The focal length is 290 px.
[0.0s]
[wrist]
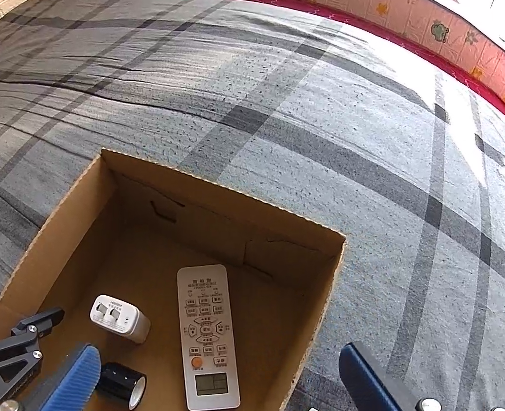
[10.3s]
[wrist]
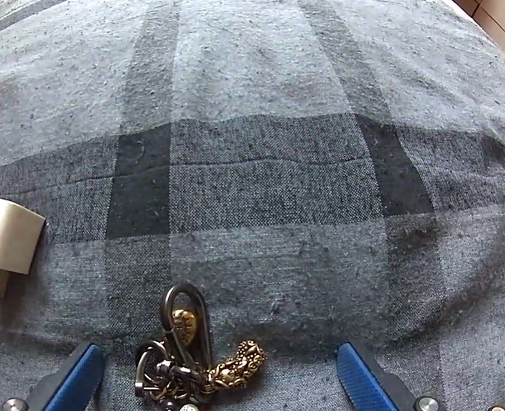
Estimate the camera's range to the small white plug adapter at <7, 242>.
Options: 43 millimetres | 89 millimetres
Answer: 89 millimetres
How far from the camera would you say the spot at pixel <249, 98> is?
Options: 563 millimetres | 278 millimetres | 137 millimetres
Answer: 137 millimetres
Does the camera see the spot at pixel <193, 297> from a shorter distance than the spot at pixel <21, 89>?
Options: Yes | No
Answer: Yes
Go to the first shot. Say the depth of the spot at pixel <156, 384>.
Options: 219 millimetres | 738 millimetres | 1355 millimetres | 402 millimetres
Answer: 219 millimetres
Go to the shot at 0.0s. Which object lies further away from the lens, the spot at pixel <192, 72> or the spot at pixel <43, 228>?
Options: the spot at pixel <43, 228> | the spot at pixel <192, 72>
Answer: the spot at pixel <192, 72>
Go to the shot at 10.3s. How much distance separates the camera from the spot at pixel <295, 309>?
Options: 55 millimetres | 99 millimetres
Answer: 99 millimetres
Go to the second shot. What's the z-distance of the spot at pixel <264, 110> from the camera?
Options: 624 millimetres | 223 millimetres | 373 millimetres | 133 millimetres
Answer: 133 millimetres
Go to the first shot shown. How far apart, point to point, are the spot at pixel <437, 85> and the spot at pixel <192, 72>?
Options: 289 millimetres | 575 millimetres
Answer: 575 millimetres
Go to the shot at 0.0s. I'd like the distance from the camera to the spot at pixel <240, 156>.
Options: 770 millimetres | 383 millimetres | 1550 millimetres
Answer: 383 millimetres
